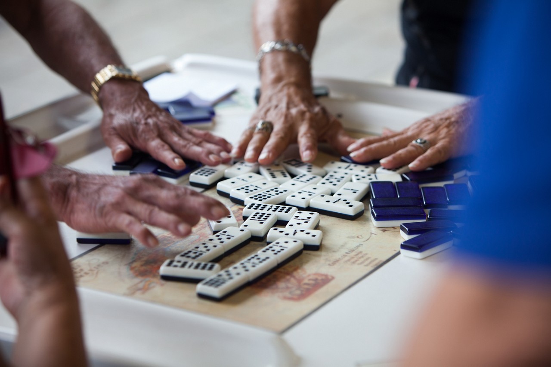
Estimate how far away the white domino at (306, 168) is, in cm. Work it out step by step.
Edges: (282, 162), (324, 176)
Real size ≈ 4.9 cm
Size in the image = sqrt((324 - 282)^2 + (176 - 162)^2) = 44 px
Focal length ≈ 1470 px
Depth = focal length * real size / size in the image = 1470 * 4.9 / 44 = 163.7 cm
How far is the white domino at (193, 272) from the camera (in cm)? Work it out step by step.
Edges: (159, 267), (218, 272)
Real size ≈ 5.6 cm
Size in the image = sqrt((218 - 159)^2 + (272 - 267)^2) = 59 px
Depth = focal length * real size / size in the image = 1470 * 5.6 / 59 = 139.5 cm
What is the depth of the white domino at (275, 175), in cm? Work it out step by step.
Edges: (259, 166), (291, 178)
Real size ≈ 3.7 cm
Size in the image = sqrt((291 - 259)^2 + (178 - 166)^2) = 34 px
Depth = focal length * real size / size in the image = 1470 * 3.7 / 34 = 160.0 cm
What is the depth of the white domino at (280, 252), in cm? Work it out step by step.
Edges: (257, 251), (303, 245)
Real size ≈ 4.6 cm
Size in the image = sqrt((303 - 257)^2 + (251 - 245)^2) = 46 px
Depth = focal length * real size / size in the image = 1470 * 4.6 / 46 = 147.0 cm
